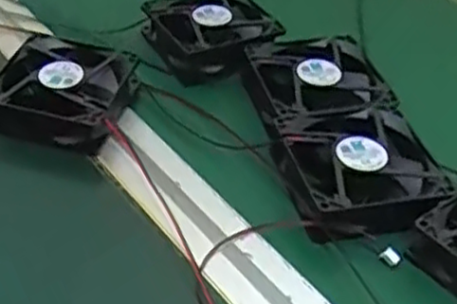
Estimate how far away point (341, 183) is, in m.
0.403
